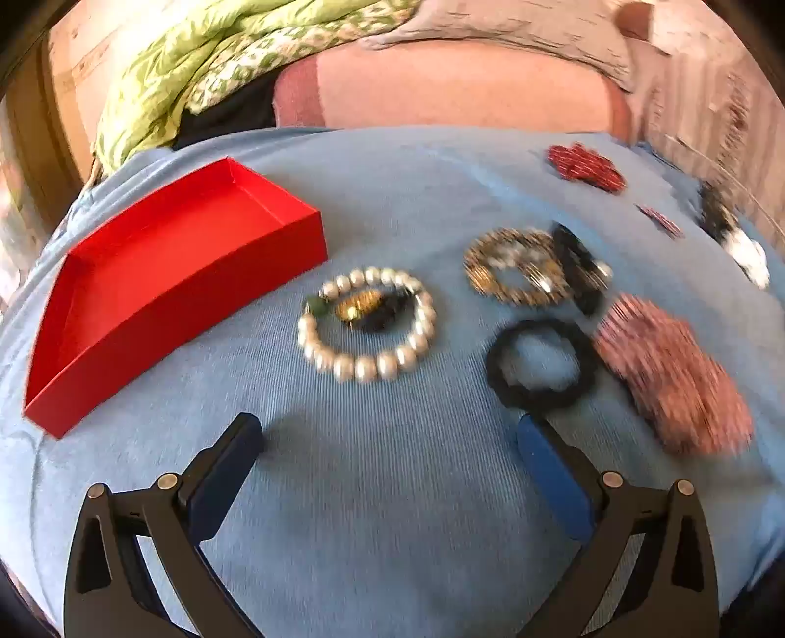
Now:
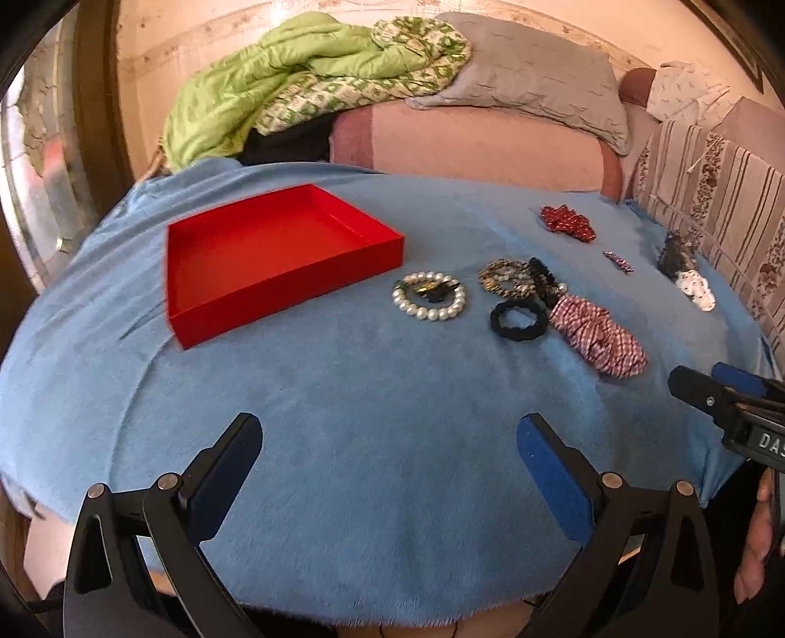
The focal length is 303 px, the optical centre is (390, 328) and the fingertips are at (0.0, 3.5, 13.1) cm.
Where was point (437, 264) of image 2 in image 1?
[387, 251]
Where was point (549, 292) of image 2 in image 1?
[586, 285]
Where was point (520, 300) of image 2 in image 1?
[541, 310]
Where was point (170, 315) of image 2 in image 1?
[30, 401]
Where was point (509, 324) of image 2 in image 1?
[525, 374]
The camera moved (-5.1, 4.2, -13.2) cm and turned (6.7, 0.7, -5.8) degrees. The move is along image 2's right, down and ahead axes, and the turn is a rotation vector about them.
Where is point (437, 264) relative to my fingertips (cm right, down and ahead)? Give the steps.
Match in image 1: (387, 251)
Lens distortion: small
Without the rotation = (387, 251) rotated by (-6.7, -0.7, 5.8) degrees = (389, 288)
Shift in x = 389 − 437 = -48 px
Pixels from centre = 389 − 390 = -1 px
Depth = (focal length × move right − pixels from centre × move ahead) / shift = (303 × (-5.1) − (-1) × (-13.2)) / (-48) = (-1545.3 − 13.2) / (-48) = -1558.5 / (-48) = 32.5 cm
Right of the camera ≈ 5.2 cm
Down from the camera ≈ -7.0 cm
From the fingertips = (right, down, depth) − fingertips = (5.2, -7.0, 32.5) − (0.0, 3.5, 13.1) = (5.2, -10.5, 19.4) cm
If I closed now, would that point be between the fingertips? no
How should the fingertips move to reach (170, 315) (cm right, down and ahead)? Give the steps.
Match in image 1: (30, 401)
Lens distortion: too large to triangulate
Depth by eye ≈ 20.3 cm
Right of the camera ≈ -18.3 cm
Down from the camera ≈ -1.1 cm
From the fingertips = (right, down, depth) − fingertips = (-18.3, -1.1, 20.3) − (0.0, 3.5, 13.1) = (-18.3, -4.6, 7.2) cm
If I closed now, would that point be between the fingertips? no
